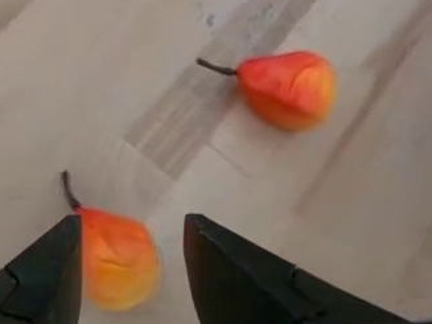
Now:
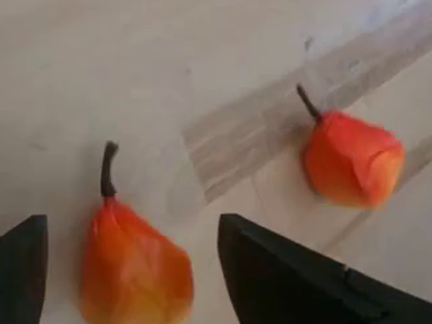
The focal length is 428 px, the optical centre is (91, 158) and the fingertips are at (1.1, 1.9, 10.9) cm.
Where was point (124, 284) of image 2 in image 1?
[101, 265]
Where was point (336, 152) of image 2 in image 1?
[261, 93]
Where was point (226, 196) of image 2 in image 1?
[191, 167]
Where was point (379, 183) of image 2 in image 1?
[316, 96]
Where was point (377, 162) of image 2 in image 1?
[299, 82]
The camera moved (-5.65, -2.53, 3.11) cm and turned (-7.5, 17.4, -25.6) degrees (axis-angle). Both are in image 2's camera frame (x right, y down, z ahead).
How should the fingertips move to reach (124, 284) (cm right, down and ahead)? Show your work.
Same point in image 1: (101, 265)
Lens distortion: small
With the camera's turn undone = (101, 265) rotated by (7.5, -17.4, 25.6) degrees = (-64, 177)
Shift in x = -64 - 124 = -188 px
Pixels from centre = -64 - 91 = -155 px
Depth = (focal length · move right - pixels from centre · move ahead) / shift = (428 · (-5.65) - (-155) · 3.11) / (-188) = (-2418.2 - (-482.05)) / (-188) = -1936.15 / (-188) = 10.3 cm
Right of the camera = (x - centre x) · depth / focal length = (124 - 91) · 10.3 / 428 = 0.8 cm
Down from the camera = (y - centre y) · depth / focal length = (284 - 158) · 10.3 / 428 = 3.0 cm
From the fingertips = (right, down, depth) - fingertips = (0.8, 3.0, 10.3) - (1.1, 1.9, 10.9) = (-0.3, 1.1, -0.6) cm
Is that point where the fingertips would close? yes
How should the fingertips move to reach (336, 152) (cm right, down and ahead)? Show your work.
Same point in image 1: (261, 93)
Lens distortion: small
With the camera's turn undone = (261, 93) rotated by (7.5, -17.4, 25.6) degrees = (151, 91)
Shift in x = 151 - 336 = -185 px
Pixels from centre = 151 - 91 = 60 px
Depth = (focal length · move right - pixels from centre · move ahead) / shift = (428 · (-5.65) - 60 · 3.11) / (-185) = (-2418.2 - 186.6) / (-185) = -2604.8 / (-185) = 14.1 cm
Right of the camera = (x - centre x) · depth / focal length = (336 - 91) · 14.1 / 428 = 8.1 cm
Down from the camera = (y - centre y) · depth / focal length = (152 - 158) · 14.1 / 428 = -0.2 cm
From the fingertips = (right, down, depth) - fingertips = (8.1, -0.2, 14.1) - (1.1, 1.9, 10.9) = (7.0, -2.1, 3.2) cm
Is that point where the fingertips would close? no
